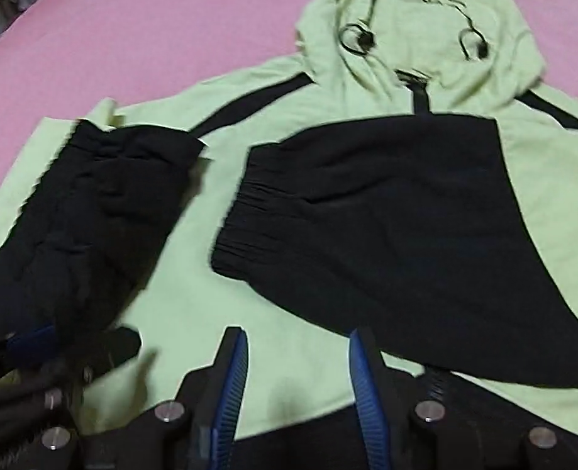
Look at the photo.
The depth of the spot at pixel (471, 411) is 15.8 cm.
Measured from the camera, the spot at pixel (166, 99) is 34.6 cm away.
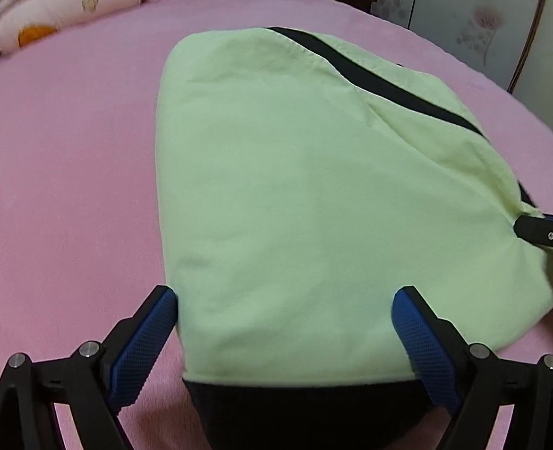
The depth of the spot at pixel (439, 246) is 16.3 cm.
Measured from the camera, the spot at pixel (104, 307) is 16.7 cm away.
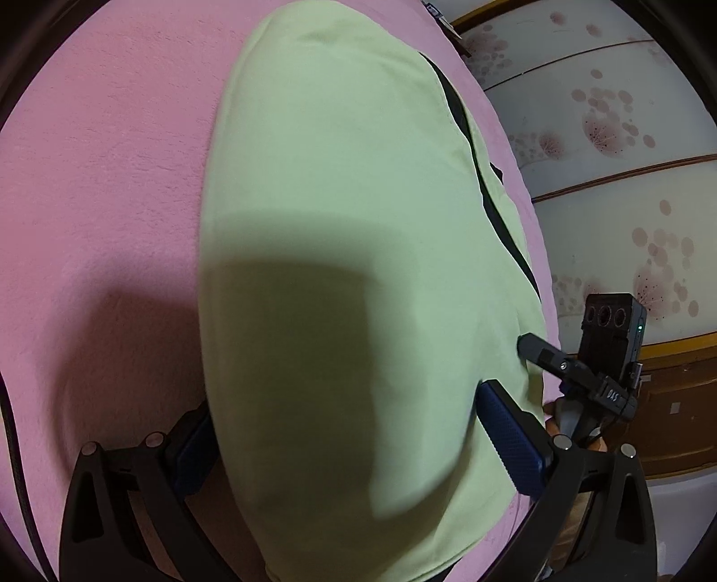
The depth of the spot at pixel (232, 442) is 7.2 cm.
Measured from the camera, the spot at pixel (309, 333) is 8.5 cm away.
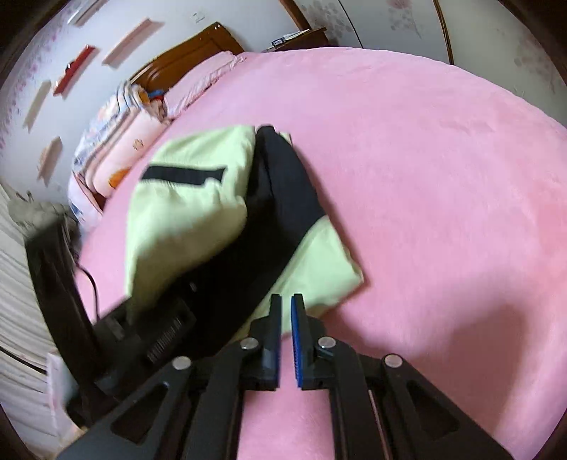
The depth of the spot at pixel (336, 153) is 21.2 cm.
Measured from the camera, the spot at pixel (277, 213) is 18.6 cm away.
